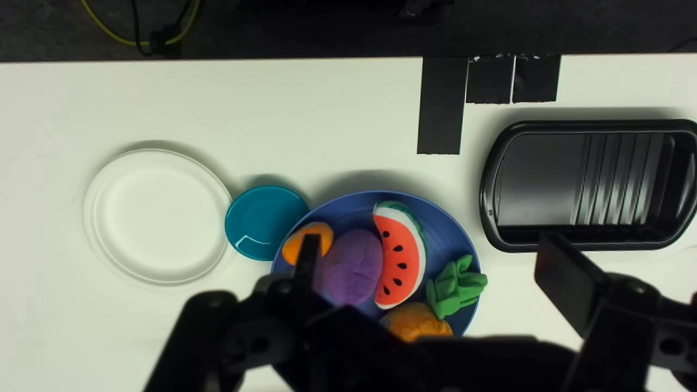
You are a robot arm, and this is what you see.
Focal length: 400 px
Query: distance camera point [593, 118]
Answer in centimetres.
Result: 45.7 centimetres.
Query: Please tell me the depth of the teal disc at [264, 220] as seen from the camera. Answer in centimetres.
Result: 47.2 centimetres.
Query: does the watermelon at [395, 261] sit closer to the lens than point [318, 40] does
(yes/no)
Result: Yes.
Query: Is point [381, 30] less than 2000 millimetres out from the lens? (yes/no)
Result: Yes.
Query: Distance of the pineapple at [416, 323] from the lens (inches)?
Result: 18.0 inches.
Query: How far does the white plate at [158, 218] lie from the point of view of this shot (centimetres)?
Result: 47.5 centimetres.
